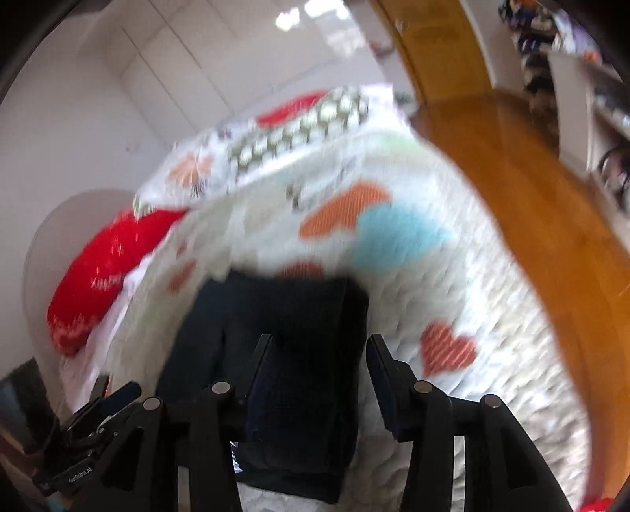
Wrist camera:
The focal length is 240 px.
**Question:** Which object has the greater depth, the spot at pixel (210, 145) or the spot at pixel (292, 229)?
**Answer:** spot at pixel (210, 145)

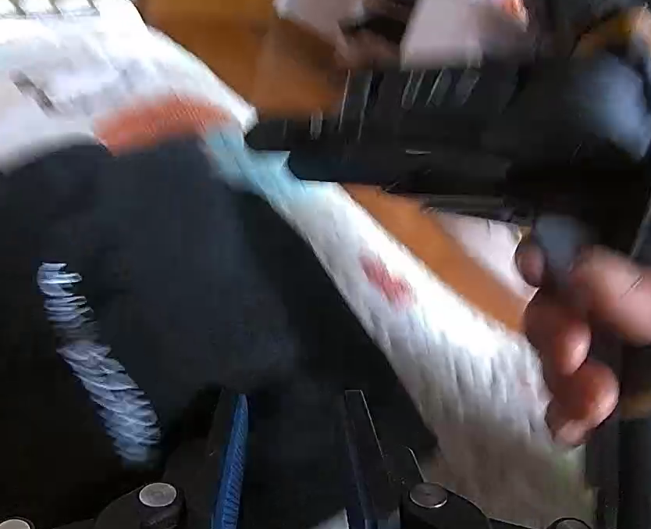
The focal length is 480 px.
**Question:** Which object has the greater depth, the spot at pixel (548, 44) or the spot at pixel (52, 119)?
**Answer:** spot at pixel (52, 119)

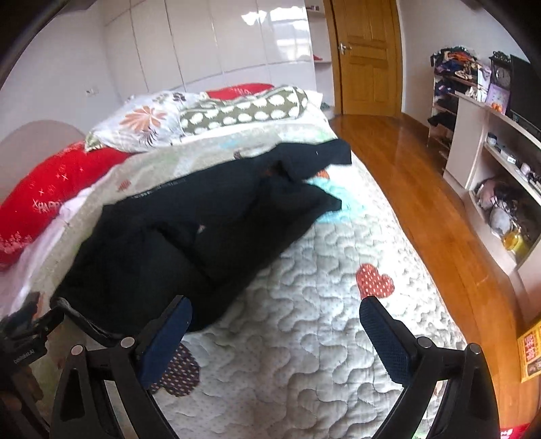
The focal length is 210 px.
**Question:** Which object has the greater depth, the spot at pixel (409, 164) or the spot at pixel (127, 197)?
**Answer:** spot at pixel (409, 164)

